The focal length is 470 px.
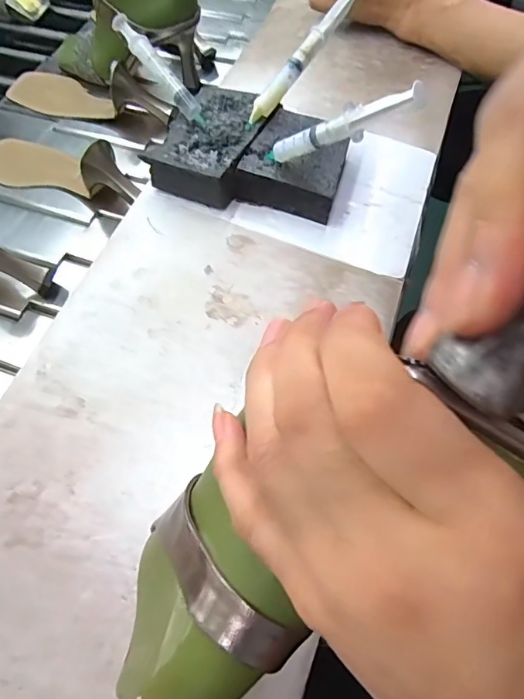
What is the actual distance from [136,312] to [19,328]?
0.452 ft

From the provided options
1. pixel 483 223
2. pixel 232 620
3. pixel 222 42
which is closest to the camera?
pixel 483 223

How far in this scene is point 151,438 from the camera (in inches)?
12.59

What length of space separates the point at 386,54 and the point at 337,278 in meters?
0.353

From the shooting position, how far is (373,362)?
0.389 feet

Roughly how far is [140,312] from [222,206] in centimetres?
13.0

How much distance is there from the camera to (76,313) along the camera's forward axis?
0.373 m

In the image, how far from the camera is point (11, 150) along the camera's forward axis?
1.829 ft

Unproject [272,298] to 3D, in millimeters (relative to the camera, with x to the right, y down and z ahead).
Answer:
(8, -41, 379)

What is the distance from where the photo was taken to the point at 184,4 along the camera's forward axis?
538 mm

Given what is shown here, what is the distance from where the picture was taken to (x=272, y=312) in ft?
1.219

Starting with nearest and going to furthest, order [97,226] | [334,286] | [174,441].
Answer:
[174,441], [334,286], [97,226]

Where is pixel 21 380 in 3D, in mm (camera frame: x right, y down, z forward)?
(-174, 22, 341)

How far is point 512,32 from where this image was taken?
1.688ft

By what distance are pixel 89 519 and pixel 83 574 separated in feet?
0.102

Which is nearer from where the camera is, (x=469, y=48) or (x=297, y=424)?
(x=297, y=424)

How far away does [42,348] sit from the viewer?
1.161ft

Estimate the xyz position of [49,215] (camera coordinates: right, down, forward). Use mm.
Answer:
(-228, -143, 509)

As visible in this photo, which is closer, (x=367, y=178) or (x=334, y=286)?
(x=334, y=286)

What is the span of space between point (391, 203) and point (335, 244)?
0.253ft

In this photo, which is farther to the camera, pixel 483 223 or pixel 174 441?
pixel 174 441

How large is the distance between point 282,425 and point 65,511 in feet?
0.729

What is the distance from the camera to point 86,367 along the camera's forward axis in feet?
1.130
